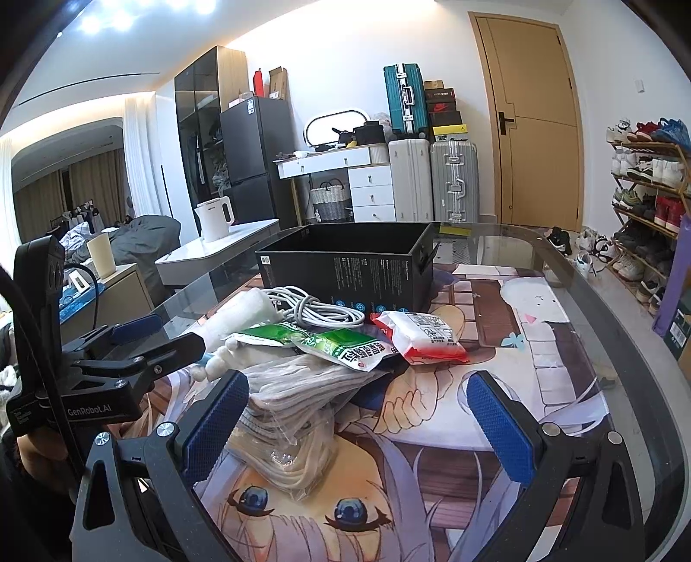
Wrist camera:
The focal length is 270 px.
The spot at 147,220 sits 161.4 centimeters from the camera.
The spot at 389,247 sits 32.5 centimeters from the camera.
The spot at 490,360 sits 19.7 centimeters from the camera.
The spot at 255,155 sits 201.4 centimeters from the camera.
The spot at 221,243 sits 115.4 centimeters from the camera.
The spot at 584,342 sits 18.7 centimeters from the camera.
